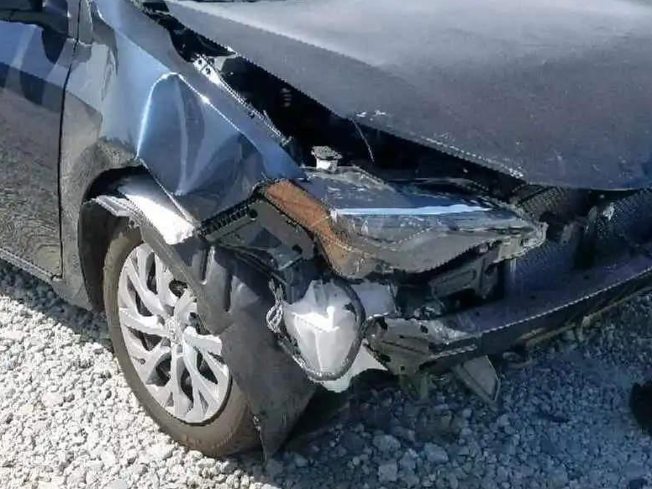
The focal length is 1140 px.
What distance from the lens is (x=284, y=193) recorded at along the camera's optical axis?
8.88 feet

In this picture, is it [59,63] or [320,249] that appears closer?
[320,249]

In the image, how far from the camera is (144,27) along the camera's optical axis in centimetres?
314

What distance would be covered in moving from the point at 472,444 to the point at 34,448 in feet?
4.16

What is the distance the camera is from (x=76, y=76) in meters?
3.23

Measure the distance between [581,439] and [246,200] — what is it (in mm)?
1289

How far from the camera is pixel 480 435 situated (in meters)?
3.37

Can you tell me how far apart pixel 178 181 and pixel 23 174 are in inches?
34.3

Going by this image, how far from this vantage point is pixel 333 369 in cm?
270

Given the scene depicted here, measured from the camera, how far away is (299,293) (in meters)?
2.73

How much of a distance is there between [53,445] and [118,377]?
39cm

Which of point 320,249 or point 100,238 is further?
point 100,238

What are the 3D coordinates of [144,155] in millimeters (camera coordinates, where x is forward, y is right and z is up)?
(2939, -473, 231)

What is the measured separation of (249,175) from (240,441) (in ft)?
2.52

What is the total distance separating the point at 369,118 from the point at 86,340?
1596 mm

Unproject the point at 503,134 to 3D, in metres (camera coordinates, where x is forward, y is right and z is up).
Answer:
(2.79, 0.43, 0.27)

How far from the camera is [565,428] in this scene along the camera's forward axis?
3411 mm

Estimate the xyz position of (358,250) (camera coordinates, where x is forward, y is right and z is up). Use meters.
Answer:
(2.61, 0.07, -0.01)

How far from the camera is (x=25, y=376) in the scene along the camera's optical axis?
12.0 feet

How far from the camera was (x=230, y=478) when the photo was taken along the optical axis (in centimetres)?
318
